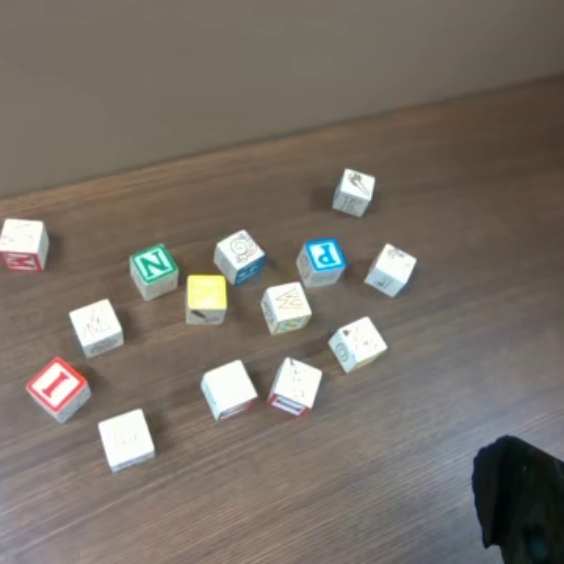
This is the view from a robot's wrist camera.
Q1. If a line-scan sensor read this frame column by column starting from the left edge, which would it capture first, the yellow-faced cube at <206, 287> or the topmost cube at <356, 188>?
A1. the yellow-faced cube

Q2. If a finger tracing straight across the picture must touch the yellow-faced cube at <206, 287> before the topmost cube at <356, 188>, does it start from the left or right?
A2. left

